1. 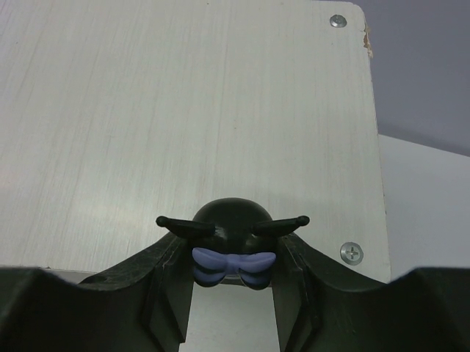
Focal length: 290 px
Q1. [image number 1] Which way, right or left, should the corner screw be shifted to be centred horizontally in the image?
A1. left

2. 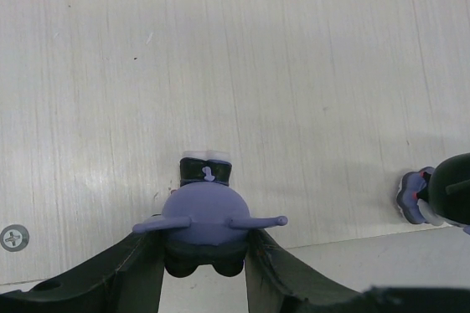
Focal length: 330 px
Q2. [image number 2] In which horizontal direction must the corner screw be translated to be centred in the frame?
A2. right

